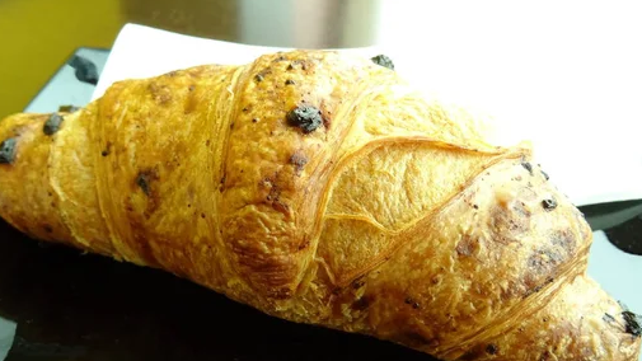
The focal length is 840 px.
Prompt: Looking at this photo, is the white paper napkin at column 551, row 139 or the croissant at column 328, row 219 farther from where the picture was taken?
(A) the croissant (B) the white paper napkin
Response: B

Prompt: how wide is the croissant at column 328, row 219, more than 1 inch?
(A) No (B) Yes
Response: B

